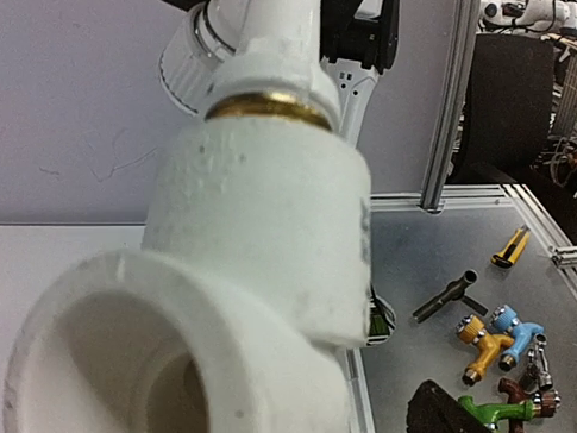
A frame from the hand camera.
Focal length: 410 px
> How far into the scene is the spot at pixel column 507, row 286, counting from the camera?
approx. 61.9 centimeters
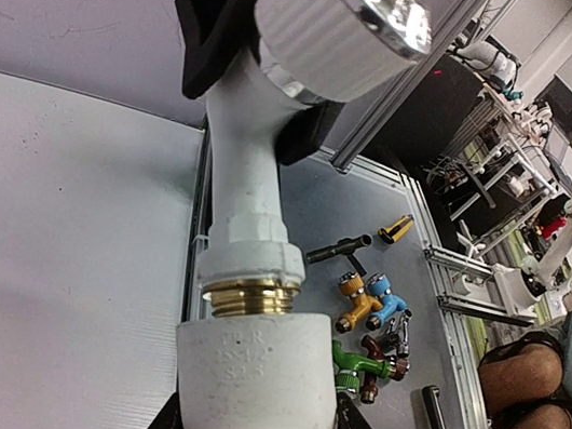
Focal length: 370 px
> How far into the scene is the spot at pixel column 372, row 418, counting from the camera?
approx. 47.9 centimeters
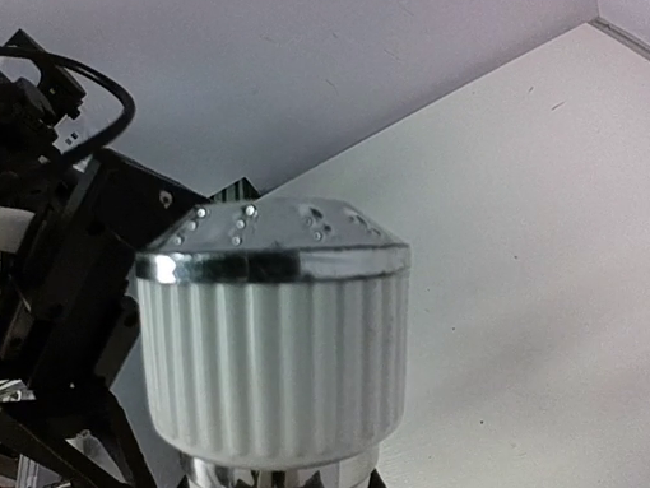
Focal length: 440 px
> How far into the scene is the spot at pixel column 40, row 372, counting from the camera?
approx. 16.4 centimeters
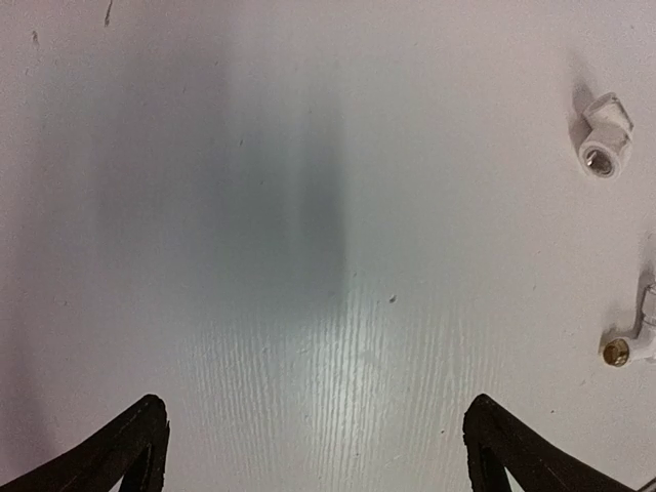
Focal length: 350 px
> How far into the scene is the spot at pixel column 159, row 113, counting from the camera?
approx. 17.9 centimeters
